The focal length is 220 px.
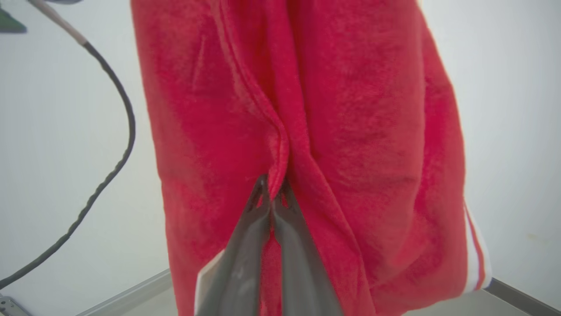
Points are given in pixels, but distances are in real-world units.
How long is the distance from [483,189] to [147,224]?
90.2 centimetres

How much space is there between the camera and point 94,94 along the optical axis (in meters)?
0.509

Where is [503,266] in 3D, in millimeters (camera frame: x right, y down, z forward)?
(537, 222, 492)

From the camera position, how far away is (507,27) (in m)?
0.347

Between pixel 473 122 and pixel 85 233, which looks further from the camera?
pixel 85 233

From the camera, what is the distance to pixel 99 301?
1.796ft

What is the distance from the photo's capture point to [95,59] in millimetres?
466

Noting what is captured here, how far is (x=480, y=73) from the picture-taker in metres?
0.408

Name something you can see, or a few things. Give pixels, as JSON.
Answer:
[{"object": "hanging red fabric", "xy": [350, 109]}]

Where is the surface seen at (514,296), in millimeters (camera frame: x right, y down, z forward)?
(569, 297, 487)

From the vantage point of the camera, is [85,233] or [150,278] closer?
[85,233]

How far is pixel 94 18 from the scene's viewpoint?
0.450 metres

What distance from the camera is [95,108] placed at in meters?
0.521

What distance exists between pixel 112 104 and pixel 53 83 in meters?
0.135

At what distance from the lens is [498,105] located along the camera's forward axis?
40.0 centimetres

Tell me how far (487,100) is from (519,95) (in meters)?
0.051

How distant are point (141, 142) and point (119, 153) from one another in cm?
7.1

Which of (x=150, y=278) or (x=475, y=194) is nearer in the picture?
(x=475, y=194)
